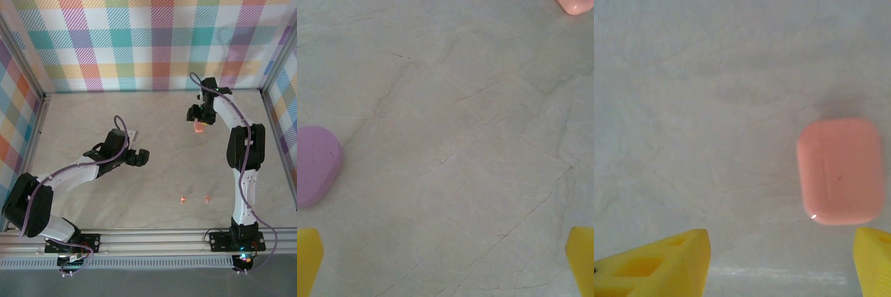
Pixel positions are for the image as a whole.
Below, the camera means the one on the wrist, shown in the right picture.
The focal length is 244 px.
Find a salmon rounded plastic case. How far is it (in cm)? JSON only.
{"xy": [841, 172], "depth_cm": 12.9}
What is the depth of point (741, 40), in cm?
14.7
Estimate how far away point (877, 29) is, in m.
0.129
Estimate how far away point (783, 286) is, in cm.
17.3
